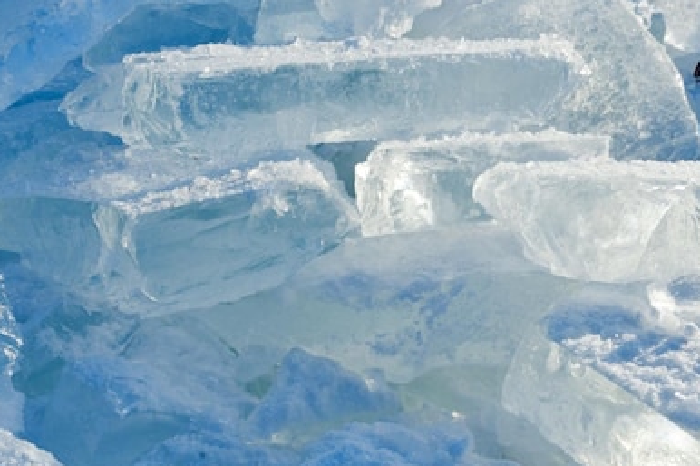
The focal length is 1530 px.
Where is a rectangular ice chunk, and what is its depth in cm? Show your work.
Pixel: (325, 93)
Edge pixels: (64, 104), (583, 75)
Size in the image = sqrt((583 - 64)^2 + (104 - 75)^2) = 520 px
True size: about 85.0 cm
Depth = focal length * true size / size in the image = 1530 * 85.0 / 520 = 250.1 cm
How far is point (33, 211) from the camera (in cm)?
241.1
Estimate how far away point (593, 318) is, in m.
2.12
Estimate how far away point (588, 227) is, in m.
2.15
